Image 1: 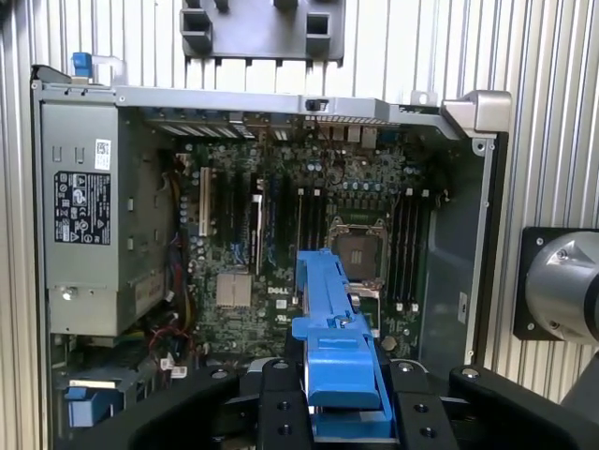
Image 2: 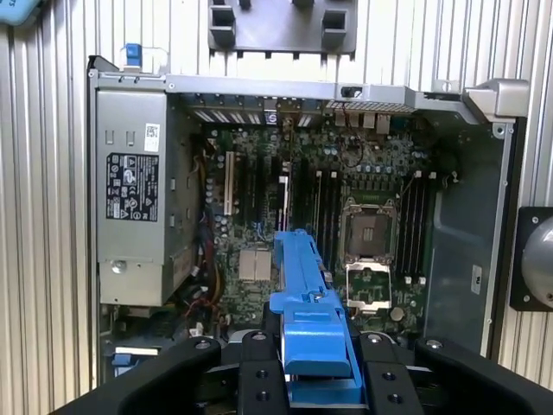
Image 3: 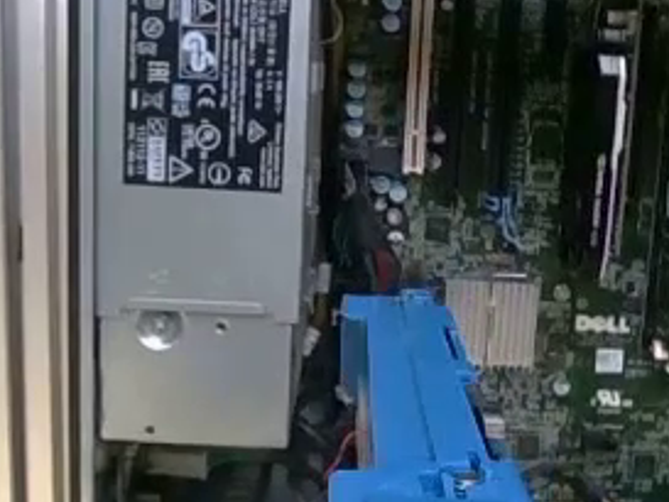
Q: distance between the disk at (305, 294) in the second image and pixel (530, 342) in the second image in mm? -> 568
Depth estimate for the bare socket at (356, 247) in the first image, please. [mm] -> 483
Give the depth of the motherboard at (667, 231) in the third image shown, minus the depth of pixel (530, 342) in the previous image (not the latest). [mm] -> -75
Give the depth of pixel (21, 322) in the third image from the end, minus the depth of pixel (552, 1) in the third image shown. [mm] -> 86
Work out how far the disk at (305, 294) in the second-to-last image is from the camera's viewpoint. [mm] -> 149
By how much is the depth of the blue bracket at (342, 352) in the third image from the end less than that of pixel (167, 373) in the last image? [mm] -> 208
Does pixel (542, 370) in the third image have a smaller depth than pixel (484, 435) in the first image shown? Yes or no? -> No.
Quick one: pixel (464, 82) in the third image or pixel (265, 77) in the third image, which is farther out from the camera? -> pixel (464, 82) in the third image
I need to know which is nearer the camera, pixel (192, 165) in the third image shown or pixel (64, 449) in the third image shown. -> pixel (192, 165) in the third image shown
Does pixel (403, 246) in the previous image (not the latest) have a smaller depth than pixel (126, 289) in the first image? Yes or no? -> No.
